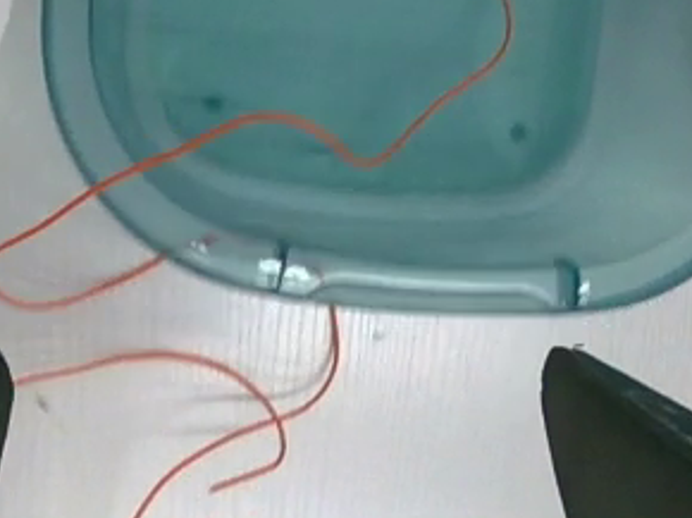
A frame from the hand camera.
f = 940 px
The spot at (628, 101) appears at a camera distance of 15.5 in.
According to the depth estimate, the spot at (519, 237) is 13.8 in from the camera.
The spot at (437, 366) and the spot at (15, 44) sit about 8.2 in from each other.
